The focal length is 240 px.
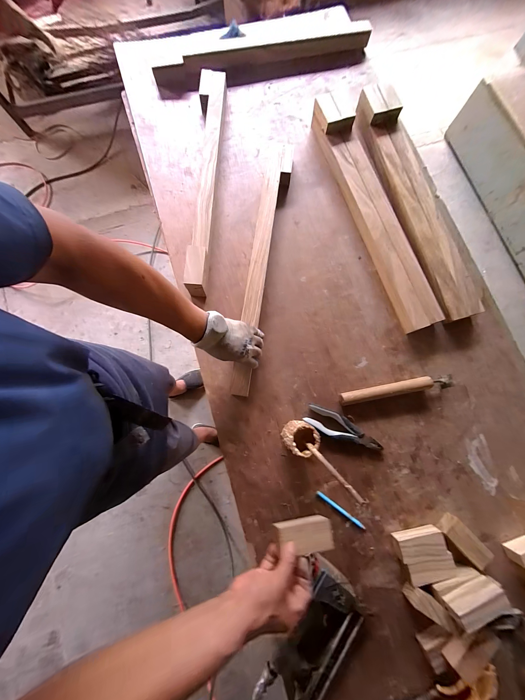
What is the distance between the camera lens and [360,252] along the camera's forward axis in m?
0.690

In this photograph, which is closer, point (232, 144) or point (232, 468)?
point (232, 468)

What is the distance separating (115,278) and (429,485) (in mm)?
784

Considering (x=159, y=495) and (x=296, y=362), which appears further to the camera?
(x=159, y=495)

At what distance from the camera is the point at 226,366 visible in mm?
595

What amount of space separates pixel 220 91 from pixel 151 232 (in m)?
1.075

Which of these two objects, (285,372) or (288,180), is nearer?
(285,372)

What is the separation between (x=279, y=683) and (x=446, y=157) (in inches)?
142.37

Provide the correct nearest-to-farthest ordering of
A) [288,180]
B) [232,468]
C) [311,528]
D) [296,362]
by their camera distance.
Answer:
1. [311,528]
2. [232,468]
3. [296,362]
4. [288,180]

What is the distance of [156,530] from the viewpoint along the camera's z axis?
127.9 cm

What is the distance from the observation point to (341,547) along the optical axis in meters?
0.543

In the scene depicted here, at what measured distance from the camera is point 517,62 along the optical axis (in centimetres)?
157.3

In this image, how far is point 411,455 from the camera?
0.588 meters

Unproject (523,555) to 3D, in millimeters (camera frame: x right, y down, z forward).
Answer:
(599, 471, 545)

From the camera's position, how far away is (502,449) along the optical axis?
0.601 metres

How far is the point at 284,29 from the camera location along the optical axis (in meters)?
0.795

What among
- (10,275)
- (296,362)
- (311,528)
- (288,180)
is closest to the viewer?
(10,275)

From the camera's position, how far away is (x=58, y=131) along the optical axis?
1.771 metres

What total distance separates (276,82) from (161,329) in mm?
1221

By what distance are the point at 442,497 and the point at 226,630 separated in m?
0.552

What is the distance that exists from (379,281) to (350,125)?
48.7 cm

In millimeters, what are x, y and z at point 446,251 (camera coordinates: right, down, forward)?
(498, -265, 642)

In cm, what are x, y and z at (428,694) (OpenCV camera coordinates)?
(34.6, 71.9, 49.5)
